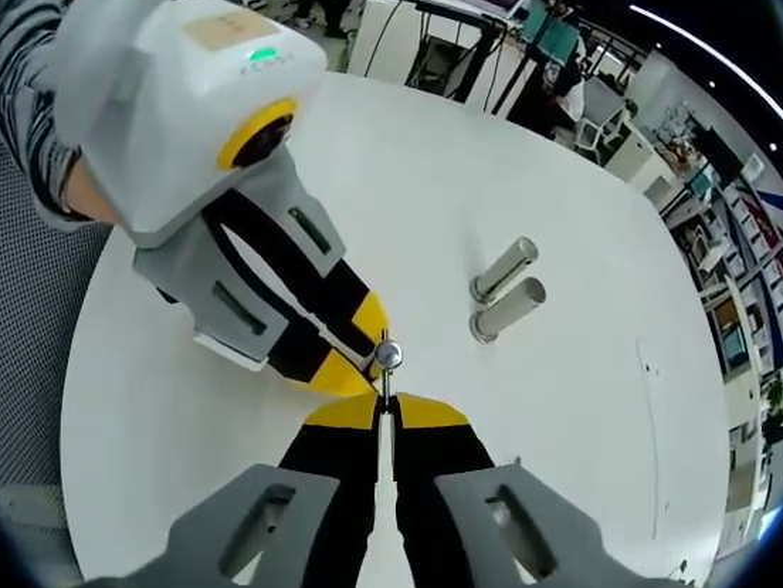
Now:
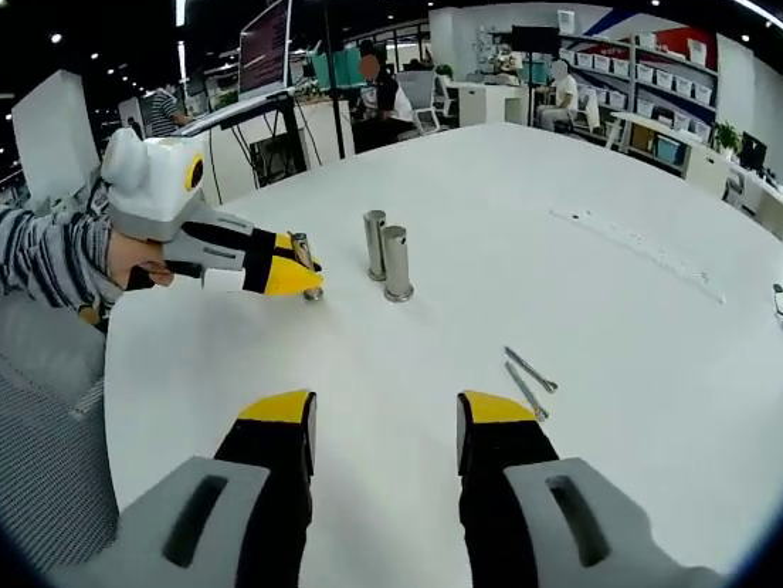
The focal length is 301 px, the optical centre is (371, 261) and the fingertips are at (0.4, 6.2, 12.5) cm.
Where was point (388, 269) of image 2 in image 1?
[495, 302]
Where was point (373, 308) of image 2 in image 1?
[454, 326]
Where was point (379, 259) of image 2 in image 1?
[493, 282]
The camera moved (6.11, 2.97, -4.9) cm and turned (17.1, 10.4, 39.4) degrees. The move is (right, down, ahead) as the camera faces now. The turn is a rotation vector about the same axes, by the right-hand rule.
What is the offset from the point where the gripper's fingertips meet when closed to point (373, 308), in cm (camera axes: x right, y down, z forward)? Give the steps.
Match in image 1: (454, 326)
Lens distortion: small
Without the rotation = (454, 326) rotated by (-17.1, -10.4, -39.4) degrees = (459, 361)
Disparity in x = 459 − 373 = 86 px
Pixels from centre = 459 − 371 = 88 px
Depth = (focal length × move right − pixels from centre × move ahead) / disparity = (301 × 6.11 − 88 × (-4.9)) / 86 = (1839.11 − (-431.2)) / 86 = 2270.31 / 86 = 26.4 cm
Right of the camera = (x − centre x) × depth / focal length = (373 − 371) × 26.4 / 301 = 0.2 cm
Down from the camera = (y − centre y) × depth / focal length = (308 − 261) × 26.4 / 301 = 4.1 cm
Offset = (right, down, depth) − fingertips = (0.2, 4.1, 26.4) − (0.4, 6.2, 12.5) = (-0.2, -2.1, 13.9) cm
Between the fingers? no
